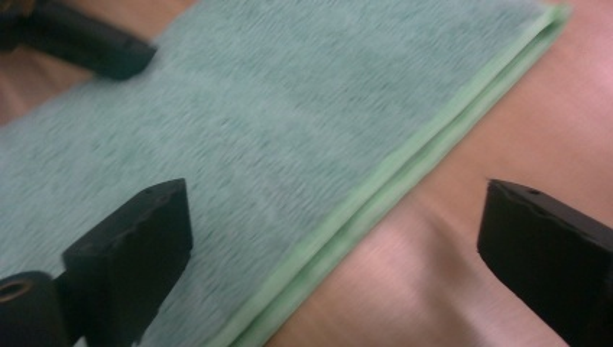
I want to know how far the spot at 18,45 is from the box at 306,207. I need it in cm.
No box in this image.
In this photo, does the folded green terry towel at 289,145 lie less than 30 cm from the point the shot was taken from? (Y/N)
Y.
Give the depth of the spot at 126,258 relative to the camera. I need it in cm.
6.1 cm.
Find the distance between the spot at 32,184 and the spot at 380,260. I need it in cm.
14.0 cm.
